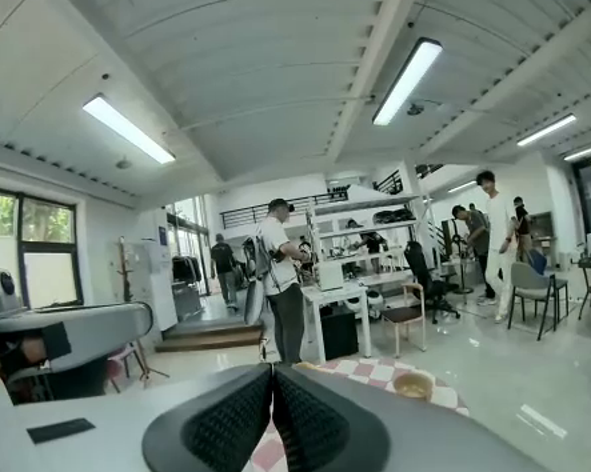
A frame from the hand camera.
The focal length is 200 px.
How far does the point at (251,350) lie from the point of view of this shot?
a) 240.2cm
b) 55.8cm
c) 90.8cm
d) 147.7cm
a)
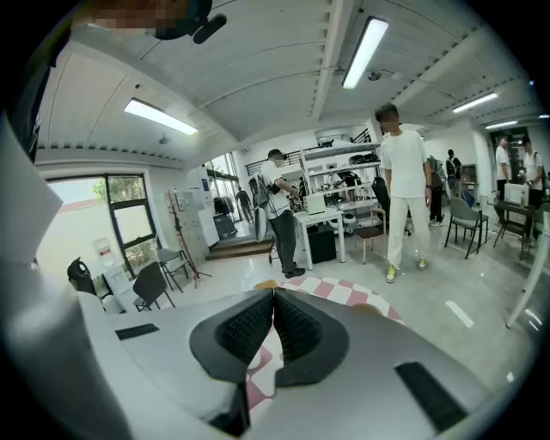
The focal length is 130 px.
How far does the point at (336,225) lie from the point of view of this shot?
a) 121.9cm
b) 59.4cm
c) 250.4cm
c)
